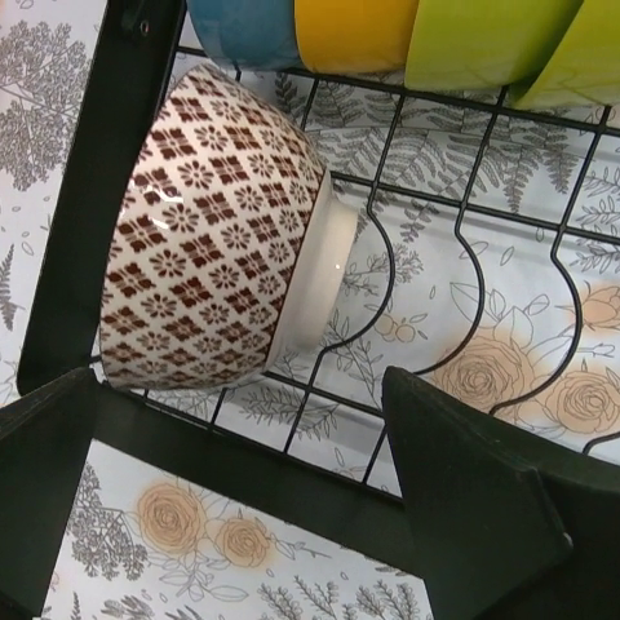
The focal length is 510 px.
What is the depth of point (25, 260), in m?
0.286
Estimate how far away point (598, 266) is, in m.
0.203
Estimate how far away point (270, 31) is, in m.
0.152
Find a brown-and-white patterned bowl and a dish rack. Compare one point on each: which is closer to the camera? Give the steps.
Brown-and-white patterned bowl: pixel (235, 233), depth ≈ 13.3 cm
Dish rack: pixel (336, 506), depth ≈ 19.2 cm
Comparison: 13.3 < 19.2
Answer: brown-and-white patterned bowl
